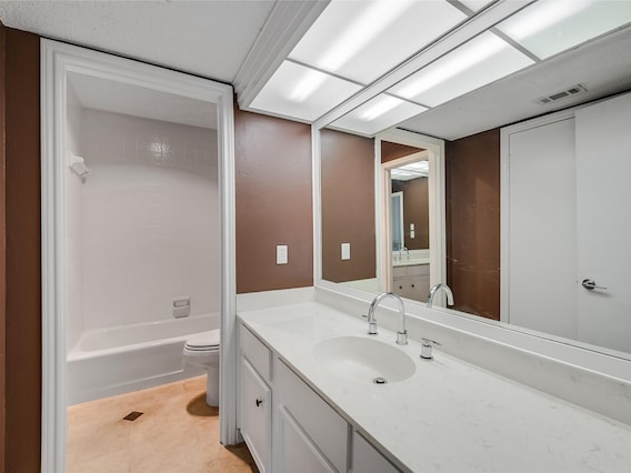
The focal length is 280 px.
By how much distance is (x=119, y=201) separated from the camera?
8.81ft

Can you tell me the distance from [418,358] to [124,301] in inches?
108

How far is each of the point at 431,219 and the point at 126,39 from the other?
170cm

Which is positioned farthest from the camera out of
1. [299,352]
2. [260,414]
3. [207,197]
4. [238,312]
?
[207,197]

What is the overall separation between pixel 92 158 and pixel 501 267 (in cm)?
320

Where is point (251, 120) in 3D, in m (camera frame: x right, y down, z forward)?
(-0.41, -0.75, 1.83)

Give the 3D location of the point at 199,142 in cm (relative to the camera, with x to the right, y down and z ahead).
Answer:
(-123, -100, 305)

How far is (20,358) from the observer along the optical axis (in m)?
1.33

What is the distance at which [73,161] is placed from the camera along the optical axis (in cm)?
223

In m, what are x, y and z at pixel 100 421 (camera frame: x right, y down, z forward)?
(-1.47, 1.27, 1.98)

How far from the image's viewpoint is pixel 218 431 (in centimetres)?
186

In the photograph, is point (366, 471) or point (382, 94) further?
point (382, 94)

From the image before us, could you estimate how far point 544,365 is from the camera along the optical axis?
82 centimetres

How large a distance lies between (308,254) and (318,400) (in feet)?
3.87

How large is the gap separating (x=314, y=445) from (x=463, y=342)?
0.63 m

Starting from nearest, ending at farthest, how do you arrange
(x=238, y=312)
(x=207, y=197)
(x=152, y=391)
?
(x=238, y=312) < (x=152, y=391) < (x=207, y=197)

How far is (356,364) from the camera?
4.21ft

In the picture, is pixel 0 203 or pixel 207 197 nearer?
pixel 0 203

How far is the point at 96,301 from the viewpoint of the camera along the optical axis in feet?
8.50

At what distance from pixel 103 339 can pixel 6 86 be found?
6.82 ft

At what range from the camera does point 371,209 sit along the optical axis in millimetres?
1749

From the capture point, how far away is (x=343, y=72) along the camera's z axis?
1.40 meters

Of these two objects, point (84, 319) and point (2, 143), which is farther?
point (84, 319)
